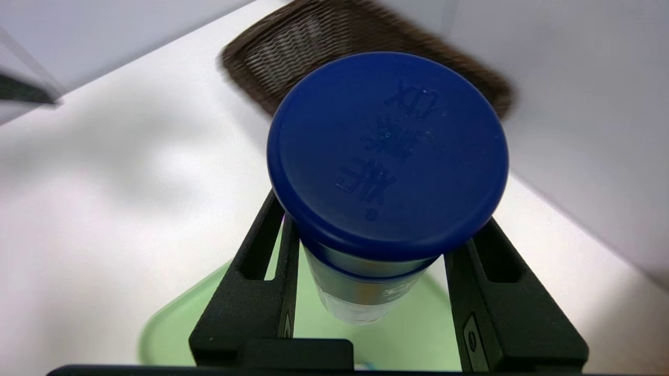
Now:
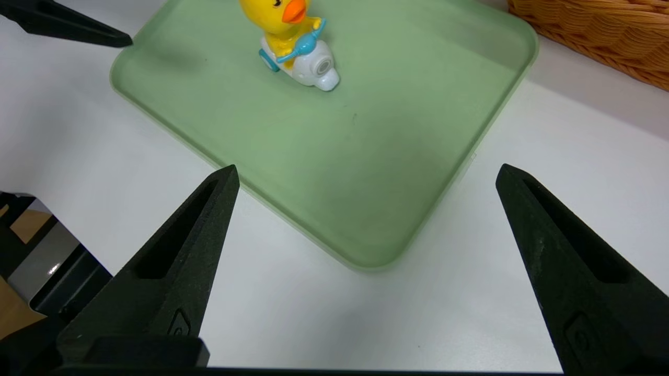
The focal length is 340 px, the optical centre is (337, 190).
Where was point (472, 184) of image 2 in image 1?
out of view
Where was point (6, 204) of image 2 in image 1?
out of view
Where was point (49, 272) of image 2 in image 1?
out of view
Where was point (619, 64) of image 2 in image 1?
out of view
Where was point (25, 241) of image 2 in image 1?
out of view
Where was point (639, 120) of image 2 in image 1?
out of view
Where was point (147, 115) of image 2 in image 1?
out of view
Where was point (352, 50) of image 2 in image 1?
out of view
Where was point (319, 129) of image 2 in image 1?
out of view
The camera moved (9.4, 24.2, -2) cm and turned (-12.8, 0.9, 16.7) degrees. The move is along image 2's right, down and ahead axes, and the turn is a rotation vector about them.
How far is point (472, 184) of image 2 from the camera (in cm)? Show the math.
In image 1: out of view, so can't triangulate
Depth by eye: about 28.6 cm
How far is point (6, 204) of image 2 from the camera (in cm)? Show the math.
In image 1: out of view, so can't triangulate
Depth by eye: about 50.2 cm
